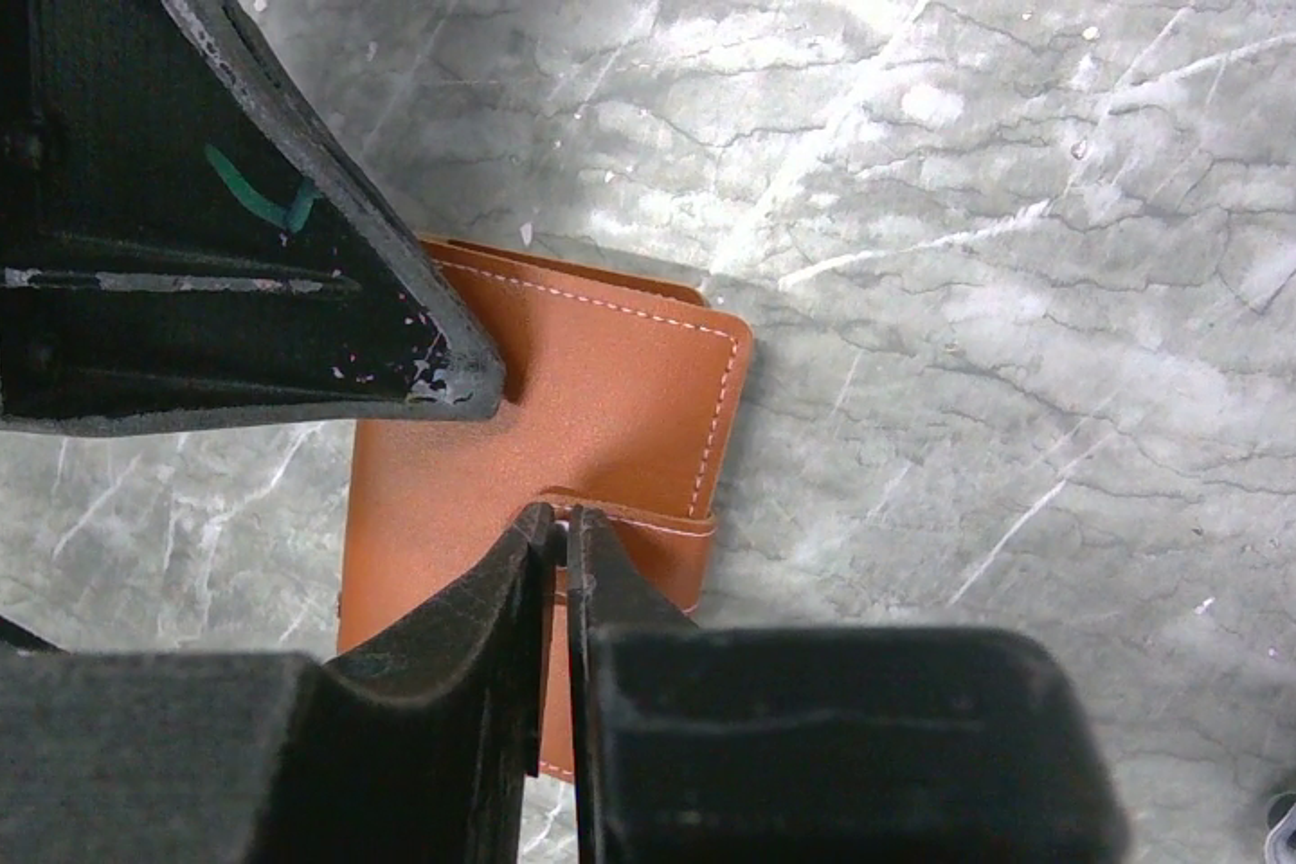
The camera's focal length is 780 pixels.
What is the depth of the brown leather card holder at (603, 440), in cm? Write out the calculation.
Real size ≈ 7.7 cm
Edge pixels: (357, 437), (710, 507)
Size in pixels = sqrt((710 - 357)^2 + (507 - 437)^2) = 360 px
Depth = focal length * real size / size in pixels = 780 * 7.7 / 360 = 16.7 cm
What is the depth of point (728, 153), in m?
0.150
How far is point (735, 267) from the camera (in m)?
0.154
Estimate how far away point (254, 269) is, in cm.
12.2
